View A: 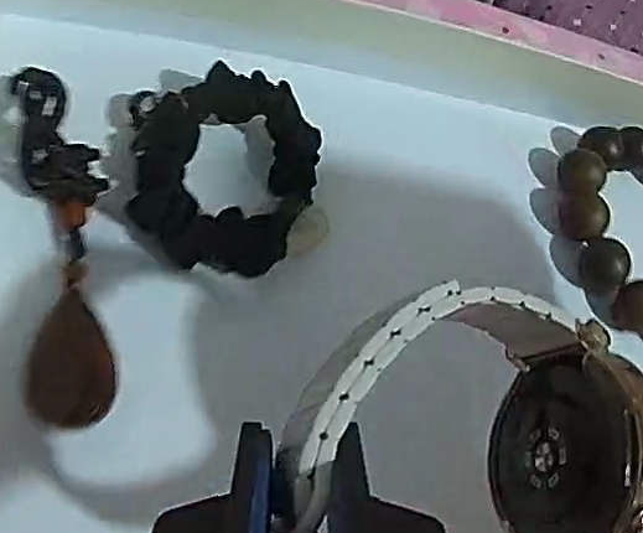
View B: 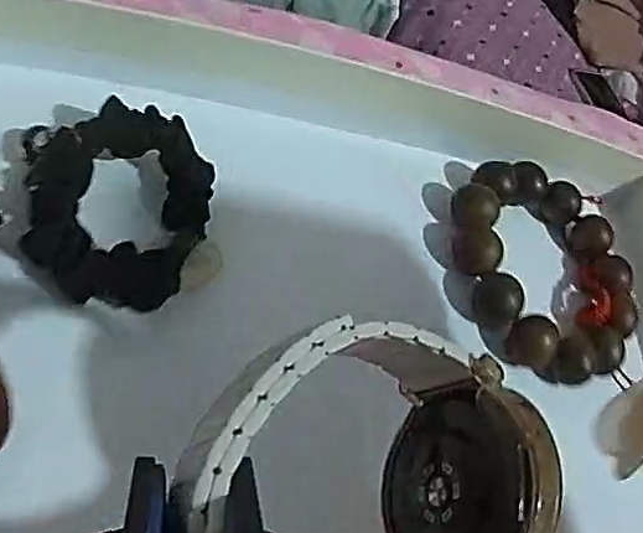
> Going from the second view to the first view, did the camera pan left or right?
left
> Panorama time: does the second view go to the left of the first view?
no
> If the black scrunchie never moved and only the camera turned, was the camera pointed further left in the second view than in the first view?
no
